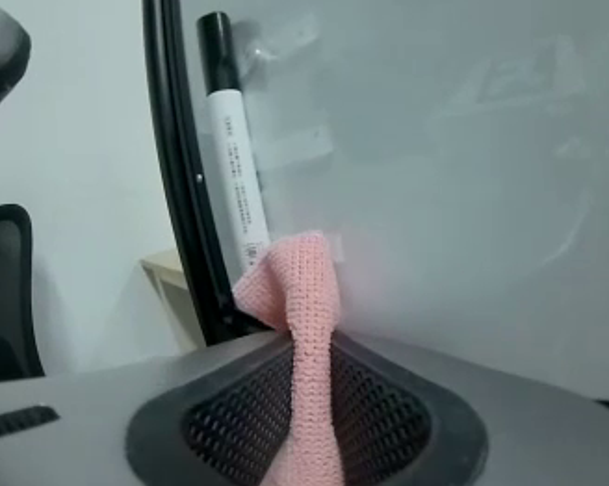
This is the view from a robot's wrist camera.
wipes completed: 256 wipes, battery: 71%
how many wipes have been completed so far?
256 wipes have been completed so far.

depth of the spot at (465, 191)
around 7.0 centimetres

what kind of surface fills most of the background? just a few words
a glossy whiteboard-like surface

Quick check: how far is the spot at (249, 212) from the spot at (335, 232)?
around 4.6 centimetres

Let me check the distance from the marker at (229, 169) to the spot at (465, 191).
around 10.0 centimetres

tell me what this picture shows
a gripper pinches a pink knitted cloth in front of a shiny pale board with a black frame, with a white pen with a black cap near the frame and part of a black chair off to the left.

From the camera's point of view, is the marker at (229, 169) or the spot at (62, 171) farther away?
the spot at (62, 171)

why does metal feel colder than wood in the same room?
metal conducts heat away from your skin faster than wood does.

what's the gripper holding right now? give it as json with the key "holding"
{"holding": "pink cloth"}

